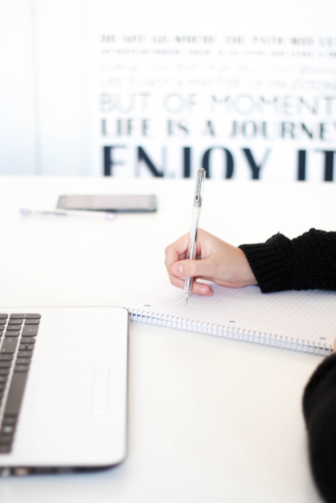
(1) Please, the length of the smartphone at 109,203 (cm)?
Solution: 14.6 centimetres.
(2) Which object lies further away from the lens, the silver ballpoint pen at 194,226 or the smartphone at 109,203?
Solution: The smartphone.
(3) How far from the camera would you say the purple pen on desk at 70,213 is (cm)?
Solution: 102.0 centimetres.
